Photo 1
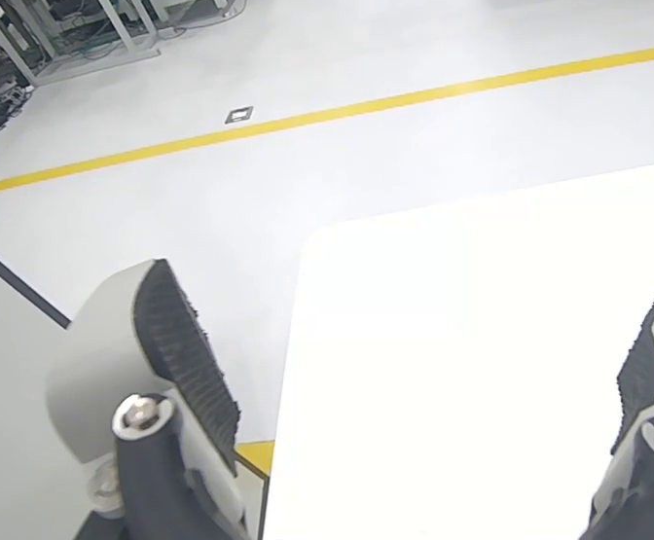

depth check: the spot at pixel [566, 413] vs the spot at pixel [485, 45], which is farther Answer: Probably the spot at pixel [485, 45].
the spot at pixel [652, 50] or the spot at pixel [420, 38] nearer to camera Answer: Going with the spot at pixel [652, 50].
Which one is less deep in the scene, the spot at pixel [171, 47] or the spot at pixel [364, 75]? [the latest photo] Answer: That's the spot at pixel [364, 75].
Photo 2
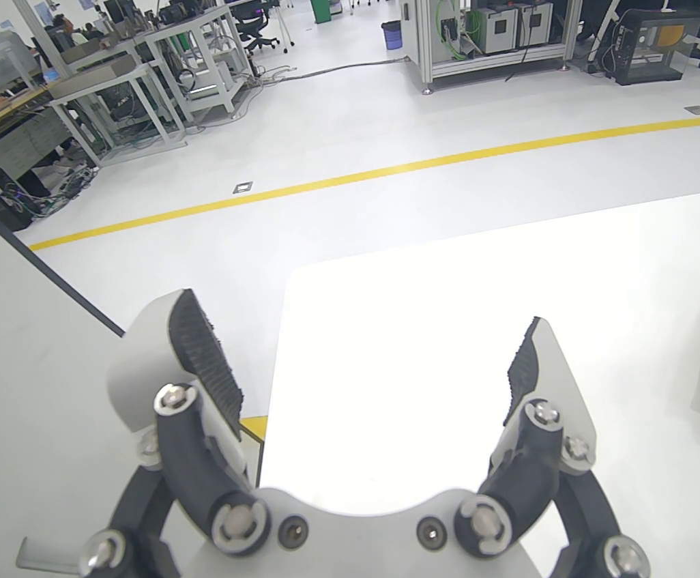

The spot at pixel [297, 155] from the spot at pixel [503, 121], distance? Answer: roughly 1.44 m
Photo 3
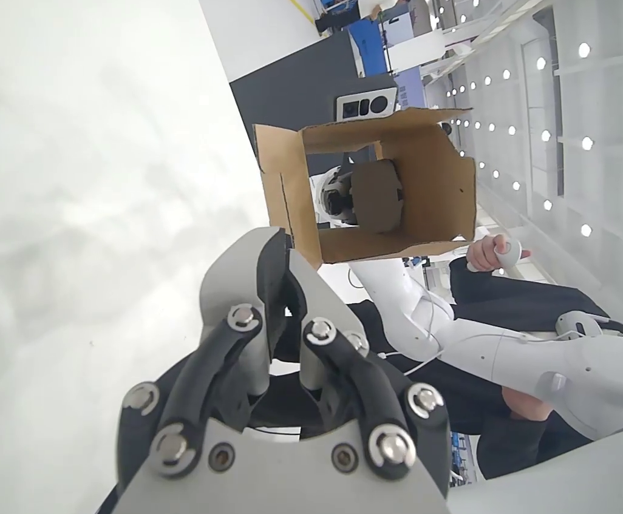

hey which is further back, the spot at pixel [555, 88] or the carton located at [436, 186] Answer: My answer is the spot at pixel [555, 88].
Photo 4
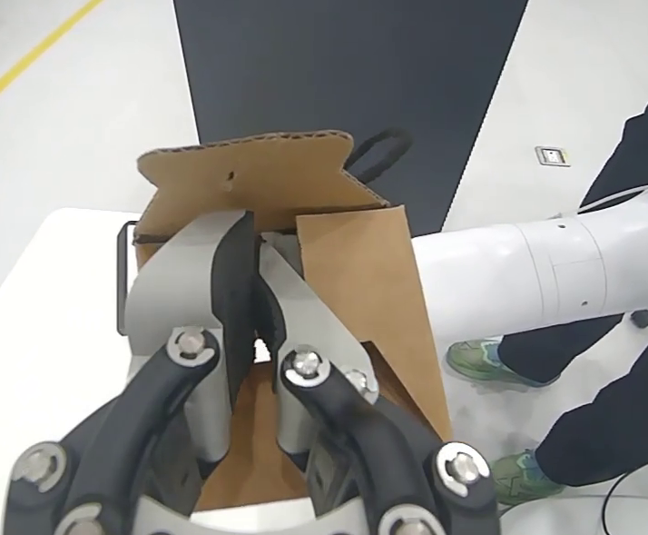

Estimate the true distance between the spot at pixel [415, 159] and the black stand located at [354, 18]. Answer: Best guess: 0.40 m.
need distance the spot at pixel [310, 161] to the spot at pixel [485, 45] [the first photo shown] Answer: About 1.03 m.
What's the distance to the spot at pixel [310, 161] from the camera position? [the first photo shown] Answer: 1.87 m, roughly.
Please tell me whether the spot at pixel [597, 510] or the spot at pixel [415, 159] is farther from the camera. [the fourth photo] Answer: It would be the spot at pixel [415, 159].
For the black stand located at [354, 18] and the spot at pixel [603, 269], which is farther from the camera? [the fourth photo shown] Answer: It would be the black stand located at [354, 18].
